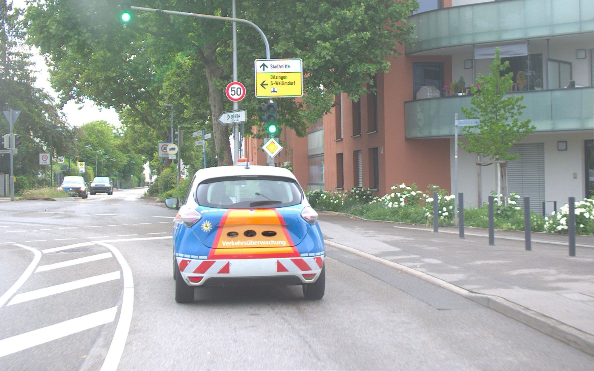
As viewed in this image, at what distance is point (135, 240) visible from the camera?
75.6 ft

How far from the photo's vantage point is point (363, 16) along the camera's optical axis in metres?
30.4

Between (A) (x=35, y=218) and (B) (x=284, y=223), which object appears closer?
(B) (x=284, y=223)

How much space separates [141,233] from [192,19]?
32.9 ft

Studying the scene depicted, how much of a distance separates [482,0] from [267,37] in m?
8.22

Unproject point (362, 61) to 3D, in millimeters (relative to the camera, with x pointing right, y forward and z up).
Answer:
(2034, 32032, 3609)

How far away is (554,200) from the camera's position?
34.7m

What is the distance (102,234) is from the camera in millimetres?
25701

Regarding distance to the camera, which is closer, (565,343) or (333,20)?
(565,343)

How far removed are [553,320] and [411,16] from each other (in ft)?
74.5

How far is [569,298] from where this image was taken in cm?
1127

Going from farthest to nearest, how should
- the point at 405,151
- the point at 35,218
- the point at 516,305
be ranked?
the point at 405,151, the point at 35,218, the point at 516,305

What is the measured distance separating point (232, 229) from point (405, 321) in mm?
2052

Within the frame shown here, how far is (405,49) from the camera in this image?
119 feet

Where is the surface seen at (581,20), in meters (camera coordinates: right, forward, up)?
(8.58, 31.79, 4.81)

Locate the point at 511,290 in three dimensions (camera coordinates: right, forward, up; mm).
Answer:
(2543, 12458, -1270)

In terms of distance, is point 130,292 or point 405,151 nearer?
point 130,292

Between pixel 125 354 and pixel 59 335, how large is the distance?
4.58ft

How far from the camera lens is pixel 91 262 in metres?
18.0

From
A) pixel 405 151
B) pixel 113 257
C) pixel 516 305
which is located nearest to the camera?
pixel 516 305

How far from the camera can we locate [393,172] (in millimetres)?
36607

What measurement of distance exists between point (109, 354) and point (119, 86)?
169 ft

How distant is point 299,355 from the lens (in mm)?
8673
